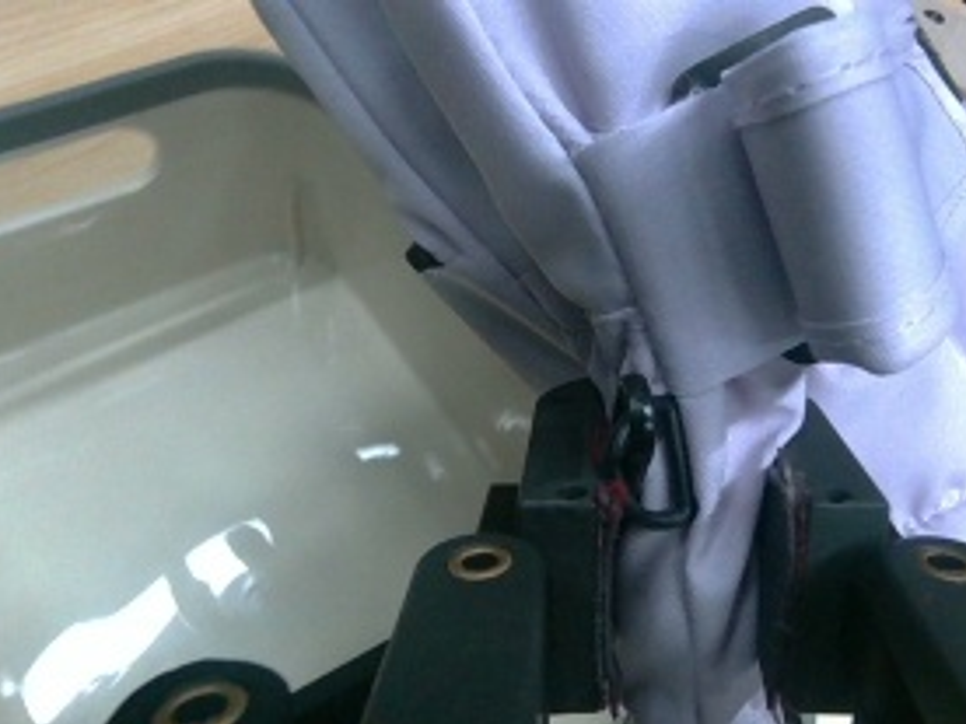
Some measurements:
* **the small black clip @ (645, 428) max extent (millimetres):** 17
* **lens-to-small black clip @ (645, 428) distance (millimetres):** 82
